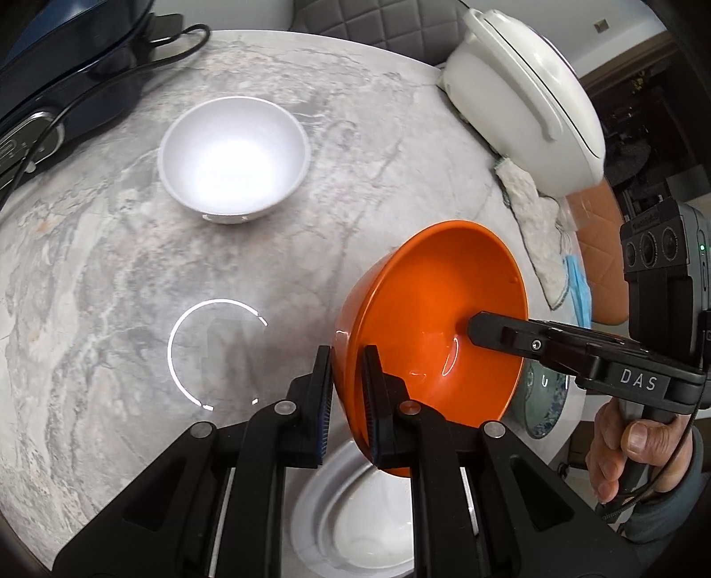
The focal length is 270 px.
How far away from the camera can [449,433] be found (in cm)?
6.3

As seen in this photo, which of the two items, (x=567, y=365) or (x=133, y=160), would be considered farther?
(x=133, y=160)

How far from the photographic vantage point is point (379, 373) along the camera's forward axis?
0.094m

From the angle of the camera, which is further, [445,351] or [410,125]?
[410,125]

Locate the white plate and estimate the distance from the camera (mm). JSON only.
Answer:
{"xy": [329, 511], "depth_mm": 164}

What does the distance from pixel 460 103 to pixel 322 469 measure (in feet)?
1.572

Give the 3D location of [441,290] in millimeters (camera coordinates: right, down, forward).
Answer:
(50, 3, 140)

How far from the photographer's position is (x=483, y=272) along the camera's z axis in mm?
131

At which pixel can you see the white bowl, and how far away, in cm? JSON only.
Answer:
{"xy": [233, 158], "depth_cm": 19.8}

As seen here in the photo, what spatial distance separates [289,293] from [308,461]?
0.524 feet

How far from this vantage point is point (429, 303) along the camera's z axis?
14.2 cm

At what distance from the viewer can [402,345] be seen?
143mm

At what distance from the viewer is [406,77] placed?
340 mm

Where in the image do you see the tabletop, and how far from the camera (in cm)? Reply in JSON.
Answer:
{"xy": [400, 156], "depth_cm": 29.1}

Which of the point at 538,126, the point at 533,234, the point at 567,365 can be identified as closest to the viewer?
the point at 567,365

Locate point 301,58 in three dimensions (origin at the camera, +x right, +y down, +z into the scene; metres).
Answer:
(-0.061, -0.300, 0.268)

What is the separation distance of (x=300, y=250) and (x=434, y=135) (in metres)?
0.259

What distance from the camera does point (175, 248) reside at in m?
0.184

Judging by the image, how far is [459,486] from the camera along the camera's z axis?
0.045 m

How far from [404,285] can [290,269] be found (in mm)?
112
